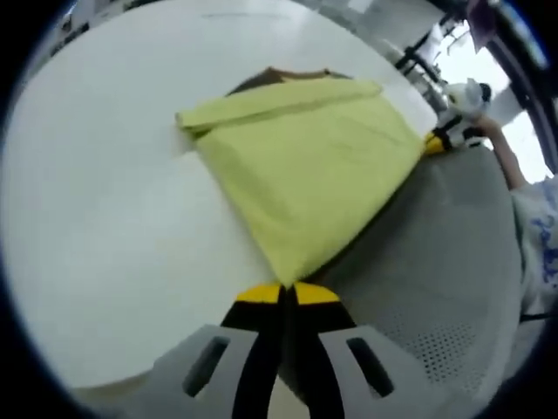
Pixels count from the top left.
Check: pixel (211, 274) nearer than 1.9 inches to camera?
No
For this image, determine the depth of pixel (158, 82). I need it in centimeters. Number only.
14.3
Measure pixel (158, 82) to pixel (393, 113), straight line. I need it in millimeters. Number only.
382
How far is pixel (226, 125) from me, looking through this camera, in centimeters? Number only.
14.7
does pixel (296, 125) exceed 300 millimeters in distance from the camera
No
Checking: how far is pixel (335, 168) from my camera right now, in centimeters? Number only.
17.2
